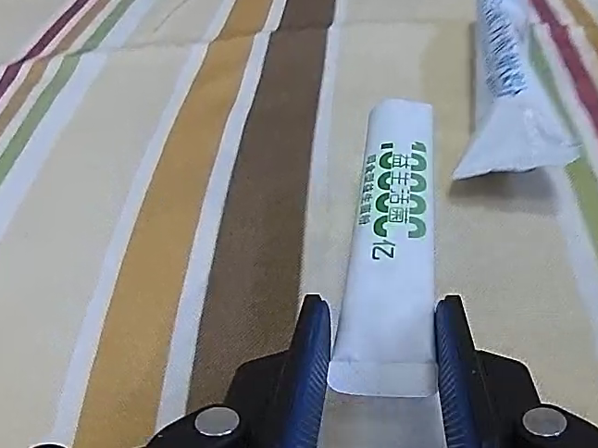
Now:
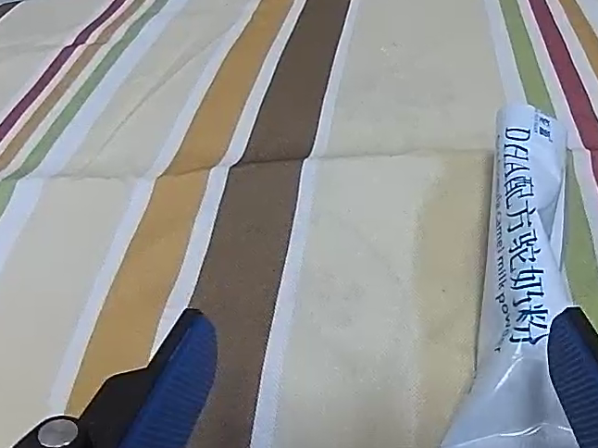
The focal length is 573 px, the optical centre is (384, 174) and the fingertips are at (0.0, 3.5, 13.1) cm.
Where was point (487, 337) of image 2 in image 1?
[481, 112]
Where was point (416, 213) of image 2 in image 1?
[419, 54]
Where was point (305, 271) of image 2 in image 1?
[339, 88]
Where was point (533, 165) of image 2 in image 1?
[507, 14]
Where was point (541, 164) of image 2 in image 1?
[513, 13]
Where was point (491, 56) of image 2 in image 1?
out of view
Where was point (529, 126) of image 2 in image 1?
out of view
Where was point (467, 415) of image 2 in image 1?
[474, 148]
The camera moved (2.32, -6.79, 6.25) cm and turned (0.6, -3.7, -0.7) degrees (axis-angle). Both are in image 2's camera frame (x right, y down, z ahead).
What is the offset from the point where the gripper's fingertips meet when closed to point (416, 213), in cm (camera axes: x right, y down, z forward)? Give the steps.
In image 1: (419, 54)
Lens distortion: small
Without the rotation = (419, 54) rotated by (-0.6, 3.7, 0.7) degrees = (458, 60)
Parallax in y = 60 - 213 = -153 px
Pixels from centre = 60 - 174 = -114 px
Depth = (focal length * move down - pixels from centre * move ahead) / parallax = (573 * (-6.79) - (-114) * 6.25) / (-153) = (-3890.67 - (-712.5)) / (-153) = -3178.17 / (-153) = 20.8 cm
Right of the camera = (x - centre x) * depth / focal length = (416 - 384) * 20.8 / 573 = 1.2 cm
Down from the camera = (y - centre y) * depth / focal length = (213 - 174) * 20.8 / 573 = 1.4 cm
From the fingertips = (right, down, depth) - fingertips = (1.2, 1.4, 20.8) - (0.0, 3.5, 13.1) = (1.2, -2.1, 7.7) cm
Would the fingertips close on that exact spot? no
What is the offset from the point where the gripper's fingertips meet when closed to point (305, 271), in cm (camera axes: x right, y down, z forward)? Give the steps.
In image 1: (339, 88)
Lens distortion: small
Without the rotation = (339, 88) rotated by (-0.6, 3.7, 0.7) degrees = (377, 94)
Parallax in y = 94 - 271 = -177 px
Pixels from centre = 94 - 174 = -80 px
Depth = (focal length * move down - pixels from centre * move ahead) / parallax = (573 * (-6.79) - (-80) * 6.25) / (-177) = (-3890.67 - (-500)) / (-177) = -3390.67 / (-177) = 19.2 cm
Right of the camera = (x - centre x) * depth / focal length = (305 - 384) * 19.2 / 573 = -2.6 cm
Down from the camera = (y - centre y) * depth / focal length = (271 - 174) * 19.2 / 573 = 3.3 cm
From the fingertips = (right, down, depth) - fingertips = (-2.6, 3.3, 19.2) - (0.0, 3.5, 13.1) = (-2.6, -0.2, 6.1) cm
Would the fingertips close on that exact spot? no
